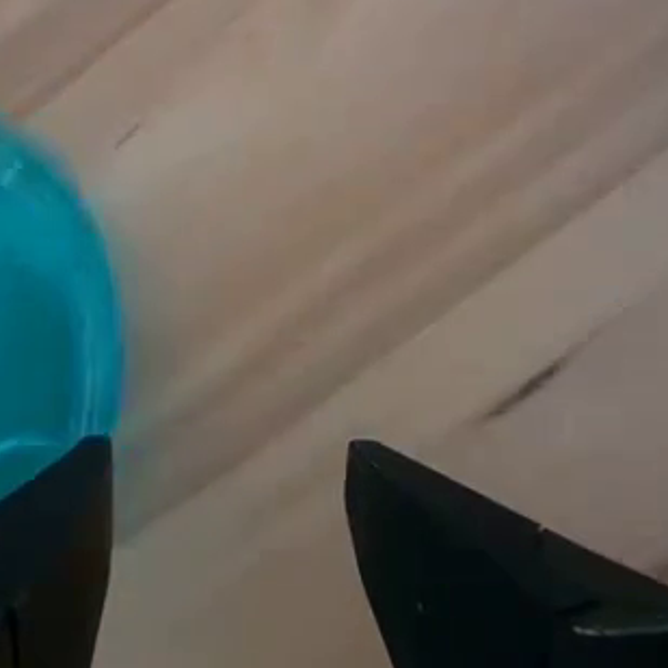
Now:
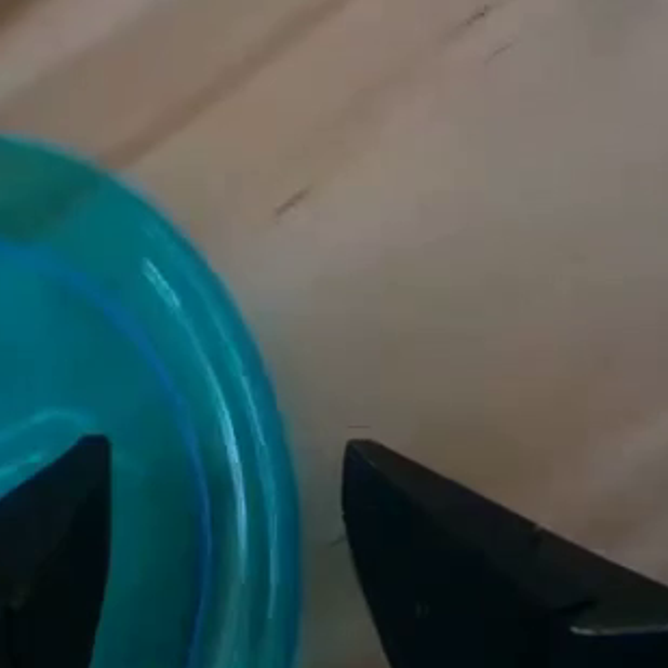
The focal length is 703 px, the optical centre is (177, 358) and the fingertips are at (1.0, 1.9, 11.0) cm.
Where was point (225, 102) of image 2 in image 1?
[85, 76]
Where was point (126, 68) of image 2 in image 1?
[18, 55]
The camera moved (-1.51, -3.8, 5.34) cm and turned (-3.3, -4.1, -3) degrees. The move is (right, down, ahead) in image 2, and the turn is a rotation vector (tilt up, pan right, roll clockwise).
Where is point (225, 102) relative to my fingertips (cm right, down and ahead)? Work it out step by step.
Match in image 1: (85, 76)
Lens distortion: small
With the camera's turn undone = (85, 76) rotated by (3.3, 4.1, 3) degrees = (150, 26)
Parallax in y = 26 − 102 = -76 px
Pixels from centre = 26 − 358 = -332 px
Depth = (focal length × move down − pixels from centre × move ahead) / parallax = (703 × (-3.8) − (-332) × 5.34) / (-76) = (-2671.4 − (-1772.88)) / (-76) = -898.52 / (-76) = 11.8 cm
Right of the camera = (x − centre x) × depth / focal length = (225 − 177) × 11.8 / 703 = 0.8 cm
Down from the camera = (y − centre y) × depth / focal length = (102 − 358) × 11.8 / 703 = -4.3 cm
Offset = (right, down, depth) − fingertips = (0.8, -4.3, 11.8) − (1.0, 1.9, 11.0) = (-0.2, -6.2, 0.8) cm
Would the fingertips close on that exact spot? no
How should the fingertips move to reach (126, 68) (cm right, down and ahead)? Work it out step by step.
Match in image 1: (18, 55)
Lens distortion: small
With the camera's turn undone = (18, 55) rotated by (3.3, 4.1, 3) degrees = (84, 3)
Parallax in y = 3 − 68 = -65 px
Pixels from centre = 3 − 358 = -355 px
Depth = (focal length × move down − pixels from centre × move ahead) / parallax = (703 × (-3.8) − (-355) × 5.34) / (-65) = (-2671.4 − (-1895.7)) / (-65) = -775.7 / (-65) = 11.9 cm
Right of the camera = (x − centre x) × depth / focal length = (126 − 177) × 11.9 / 703 = -0.9 cm
Down from the camera = (y − centre y) × depth / focal length = (68 − 358) × 11.9 / 703 = -4.9 cm
Offset = (right, down, depth) − fingertips = (-0.9, -4.9, 11.9) − (1.0, 1.9, 11.0) = (-1.9, -6.8, 0.9) cm
Would the fingertips close on that exact spot? no
